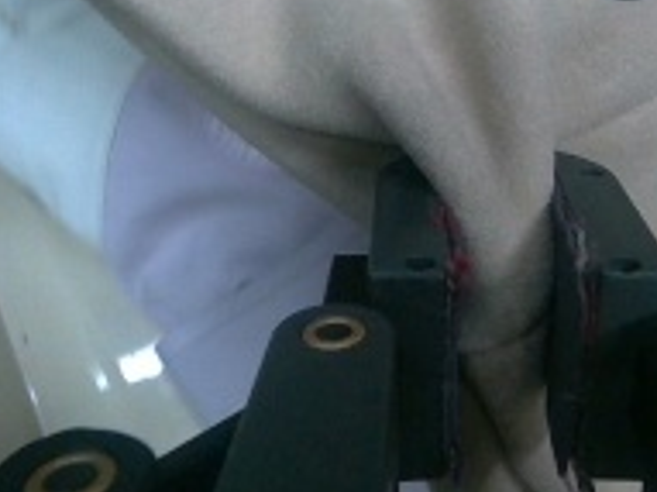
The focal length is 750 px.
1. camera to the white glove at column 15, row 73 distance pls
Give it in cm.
about 21.1 cm
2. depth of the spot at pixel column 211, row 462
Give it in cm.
about 7.1 cm
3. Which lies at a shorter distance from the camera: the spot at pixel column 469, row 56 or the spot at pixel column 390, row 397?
the spot at pixel column 390, row 397
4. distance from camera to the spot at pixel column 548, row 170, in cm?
about 10.1 cm
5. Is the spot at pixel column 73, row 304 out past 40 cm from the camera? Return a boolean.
false
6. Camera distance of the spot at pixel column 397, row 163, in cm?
about 11.1 cm
